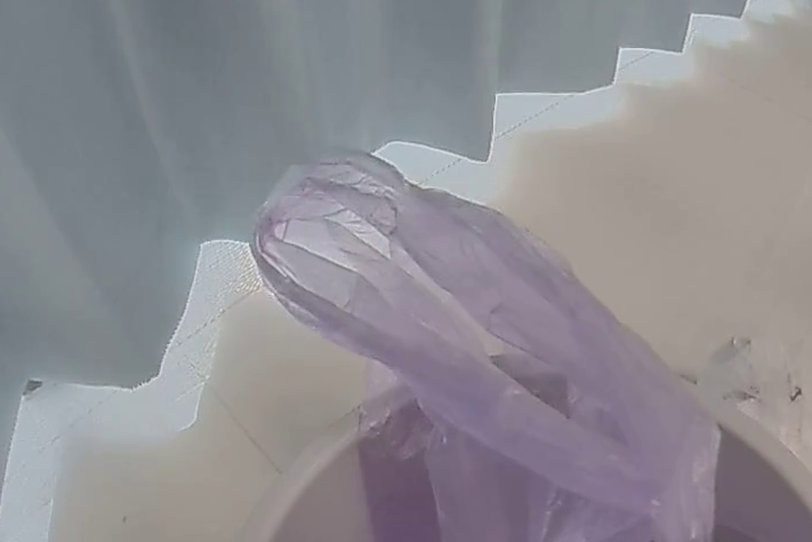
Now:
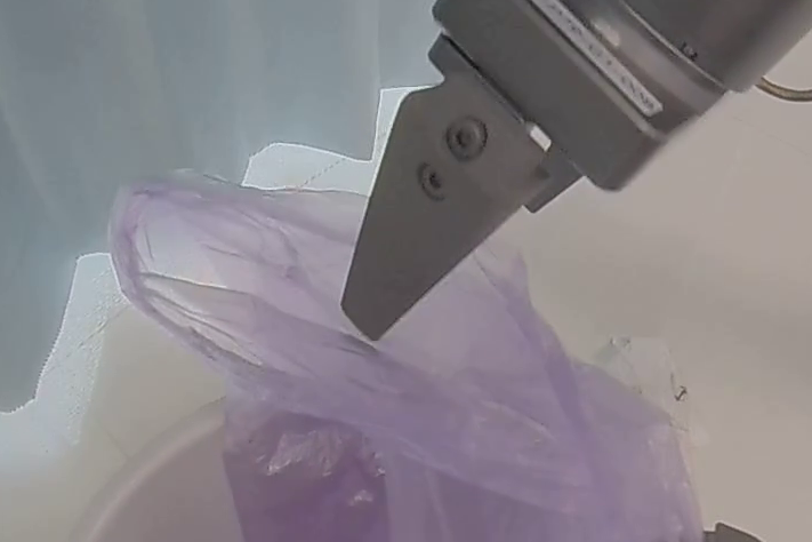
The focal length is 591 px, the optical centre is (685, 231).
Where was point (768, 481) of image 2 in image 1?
out of view
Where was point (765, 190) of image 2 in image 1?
out of view
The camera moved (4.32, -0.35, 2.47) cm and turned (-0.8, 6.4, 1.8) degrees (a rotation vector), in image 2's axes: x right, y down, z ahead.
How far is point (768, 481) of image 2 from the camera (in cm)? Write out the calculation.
In image 1: out of view, so can't triangulate
Depth by eye: about 51.2 cm
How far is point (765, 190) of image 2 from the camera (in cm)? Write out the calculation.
In image 1: out of view, so can't triangulate
Depth by eye: about 79.6 cm
